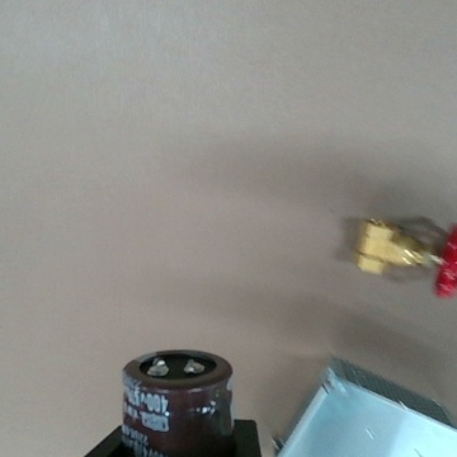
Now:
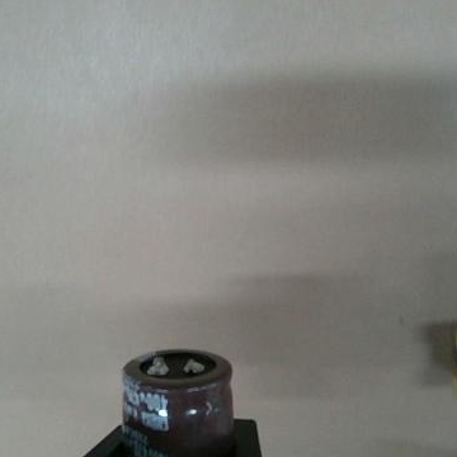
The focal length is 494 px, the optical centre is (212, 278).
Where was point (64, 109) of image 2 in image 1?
[159, 28]
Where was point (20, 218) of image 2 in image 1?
[111, 91]
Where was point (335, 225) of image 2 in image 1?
[305, 141]
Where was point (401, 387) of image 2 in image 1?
[322, 258]
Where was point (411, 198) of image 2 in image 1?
[352, 135]
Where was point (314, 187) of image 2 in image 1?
[297, 114]
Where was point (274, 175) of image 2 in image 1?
[276, 101]
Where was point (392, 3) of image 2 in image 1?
[364, 16]
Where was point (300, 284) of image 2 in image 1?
[275, 175]
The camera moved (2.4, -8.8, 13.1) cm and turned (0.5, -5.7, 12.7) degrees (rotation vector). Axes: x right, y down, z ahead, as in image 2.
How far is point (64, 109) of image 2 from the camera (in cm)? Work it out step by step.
Match in image 1: (159, 28)
Lens distortion: small
Without the rotation = (159, 28) rotated by (-0.5, 5.7, -12.7) degrees = (156, 48)
Disparity in x = 156 - 64 = 92 px
Pixels from centre = 156 - 212 = -56 px
Depth = (focal length * move right - pixels from centre * move ahead) / disparity = (494 * 2.4 - (-56) * 13.1) / 92 = (1185.6 - (-733.6)) / 92 = 1919.2 / 92 = 20.9 cm
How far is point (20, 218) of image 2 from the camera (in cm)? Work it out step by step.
Match in image 1: (111, 91)
Lens distortion: small
Without the rotation = (111, 91) rotated by (-0.5, 5.7, -12.7) degrees = (124, 120)
Disparity in x = 124 - 20 = 104 px
Pixels from centre = 124 - 212 = -88 px
Depth = (focal length * move right - pixels from centre * move ahead) / disparity = (494 * 2.4 - (-88) * 13.1) / 104 = (1185.6 - (-1152.8)) / 104 = 2338.4 / 104 = 22.5 cm
